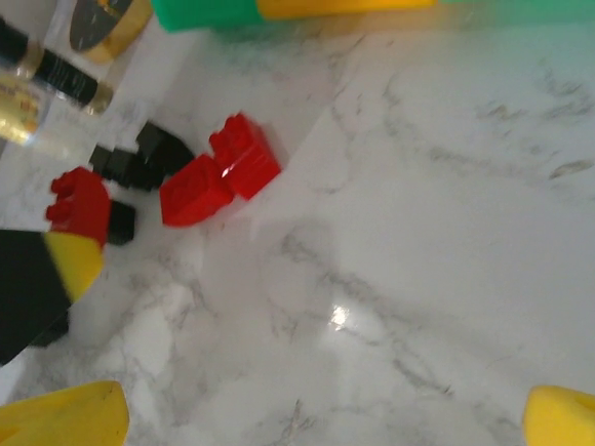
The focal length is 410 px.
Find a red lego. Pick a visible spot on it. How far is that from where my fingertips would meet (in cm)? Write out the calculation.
Where the fingertips would meet: pixel (325, 405), depth: about 9.3 cm
Red lego: pixel (244, 158), depth: about 25.0 cm
Ahead = object depth - fingertip depth = 25.0 - 9.3 = 15.7 cm
Right of the fingertips: about -4.9 cm
Down from the fingertips: about -9.2 cm
Distance = sqrt(ahead^2 + right^2 + down^2) = sqrt(15.7^2 + (-4.9)^2 + (-9.2)^2) = 18.8 cm
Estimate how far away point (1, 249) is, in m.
0.164
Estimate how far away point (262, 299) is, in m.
0.239
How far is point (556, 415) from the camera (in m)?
0.081
